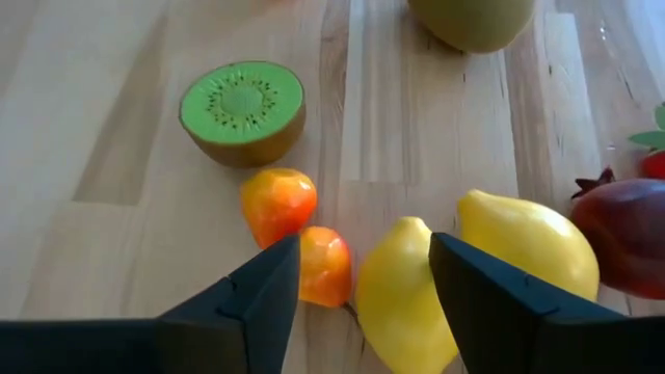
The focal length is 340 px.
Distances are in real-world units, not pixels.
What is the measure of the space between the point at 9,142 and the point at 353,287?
0.183 meters

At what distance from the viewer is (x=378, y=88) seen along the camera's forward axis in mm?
179

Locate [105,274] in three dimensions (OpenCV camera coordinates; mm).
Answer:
(-103, 39, 147)

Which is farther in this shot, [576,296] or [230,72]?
[230,72]

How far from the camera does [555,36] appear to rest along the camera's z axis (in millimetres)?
192

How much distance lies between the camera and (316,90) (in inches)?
7.00

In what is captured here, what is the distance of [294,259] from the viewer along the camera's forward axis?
0.093 m

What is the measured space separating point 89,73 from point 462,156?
0.660ft

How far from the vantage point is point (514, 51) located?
7.43 inches

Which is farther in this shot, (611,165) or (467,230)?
(611,165)

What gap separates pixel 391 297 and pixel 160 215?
111 mm

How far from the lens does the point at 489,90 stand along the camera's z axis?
18.0cm

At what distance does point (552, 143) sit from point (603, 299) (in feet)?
0.251

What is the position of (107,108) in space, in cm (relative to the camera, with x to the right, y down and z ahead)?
(-12.0, -4.1, 17.2)

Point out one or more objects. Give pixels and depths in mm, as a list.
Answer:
- dark-red plum (629,234): 123 mm
- orange (324,264): 128 mm
- lemon (400,296): 116 mm

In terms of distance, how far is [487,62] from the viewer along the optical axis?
7.31 inches

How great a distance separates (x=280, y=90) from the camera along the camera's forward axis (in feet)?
0.463

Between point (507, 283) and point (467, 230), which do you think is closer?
point (507, 283)
